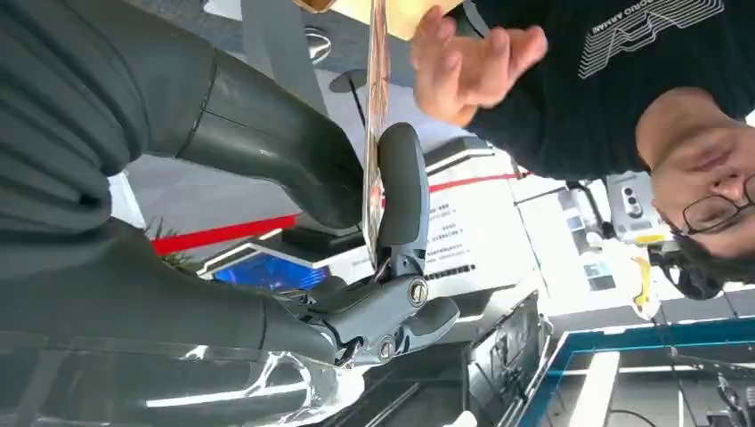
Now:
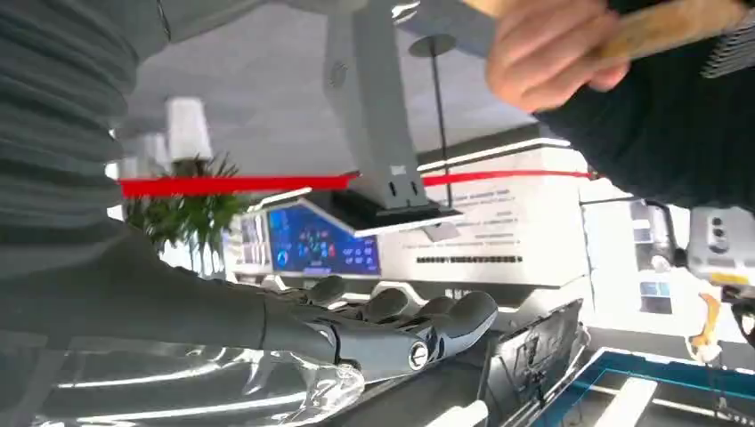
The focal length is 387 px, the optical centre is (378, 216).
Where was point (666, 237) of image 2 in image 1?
[593, 215]
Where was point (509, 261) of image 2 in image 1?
[464, 270]
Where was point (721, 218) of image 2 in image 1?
[631, 187]
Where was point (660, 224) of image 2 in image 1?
[585, 203]
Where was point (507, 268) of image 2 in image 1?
[464, 278]
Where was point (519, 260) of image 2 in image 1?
[472, 268]
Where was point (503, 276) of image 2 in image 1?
[461, 286]
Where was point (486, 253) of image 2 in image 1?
[441, 267]
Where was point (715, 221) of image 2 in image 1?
[627, 191]
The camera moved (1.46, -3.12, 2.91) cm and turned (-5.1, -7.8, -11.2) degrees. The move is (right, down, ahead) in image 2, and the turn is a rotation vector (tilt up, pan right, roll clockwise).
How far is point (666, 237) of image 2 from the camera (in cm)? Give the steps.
Same point in image 1: (593, 215)
Lens distortion: small
Without the rotation = (593, 215) rotated by (5.1, 7.8, 11.2) degrees = (667, 230)
Parallax in y = 230 - 237 = -7 px, too small to triangulate
Depth by eye ≈ 162.2 cm
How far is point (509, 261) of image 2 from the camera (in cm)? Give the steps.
Same point in image 1: (464, 270)
Lens distortion: small
Without the rotation = (464, 270) rotated by (5.1, 7.8, 11.2) degrees = (511, 258)
Parallax in y = 258 - 261 = -3 px, too small to triangulate
Depth by eye ≈ 547.9 cm
